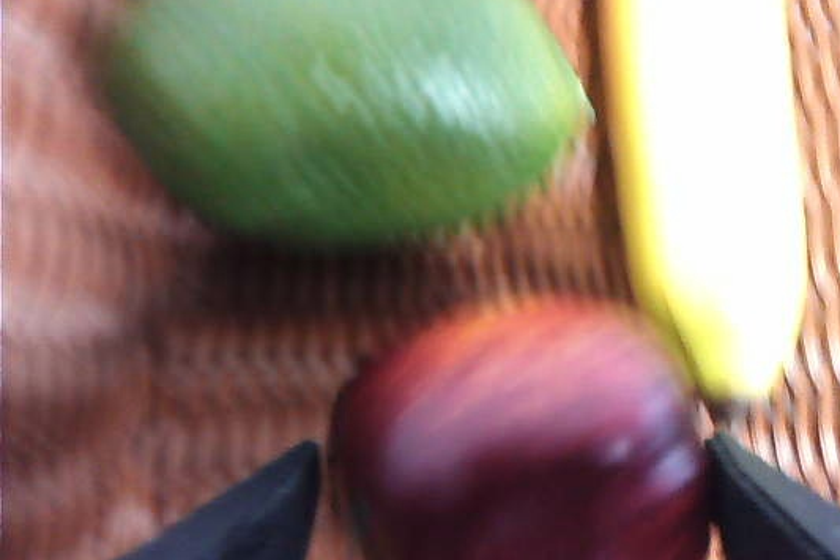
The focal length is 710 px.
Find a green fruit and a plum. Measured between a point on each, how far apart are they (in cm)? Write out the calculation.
Green fruit: at (341, 97), depth ≈ 11.2 cm
Plum: at (520, 491), depth ≈ 9.9 cm
Offset across the image ≈ 6.4 cm
Depth offset = 11.2 − 9.9 = 1.3 cm
Distance = √(offset across the image² + depth offset²) = √(6.4² + 1.3²) = 6.5 cm
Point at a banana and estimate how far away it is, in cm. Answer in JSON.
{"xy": [700, 145], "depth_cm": 14.8}
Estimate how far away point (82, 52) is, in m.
0.121
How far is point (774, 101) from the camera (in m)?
0.152
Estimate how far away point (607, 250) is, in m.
0.175
